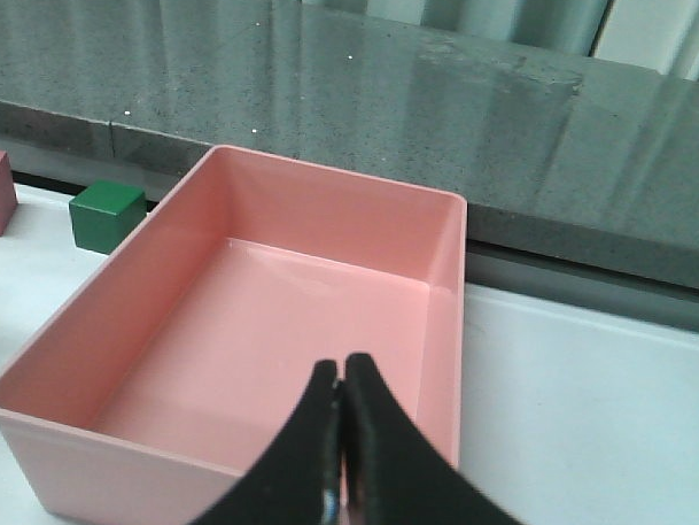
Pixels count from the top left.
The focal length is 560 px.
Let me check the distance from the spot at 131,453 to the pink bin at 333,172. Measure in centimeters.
31.0 cm.
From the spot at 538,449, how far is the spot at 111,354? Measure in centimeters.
31.9 cm.
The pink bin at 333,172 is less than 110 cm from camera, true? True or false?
True.
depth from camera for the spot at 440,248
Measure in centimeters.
53.9 cm.
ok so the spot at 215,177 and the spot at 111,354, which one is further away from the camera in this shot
The spot at 215,177.
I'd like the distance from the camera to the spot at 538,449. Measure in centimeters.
43.4 cm.
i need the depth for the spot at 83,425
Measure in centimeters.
37.3 cm.
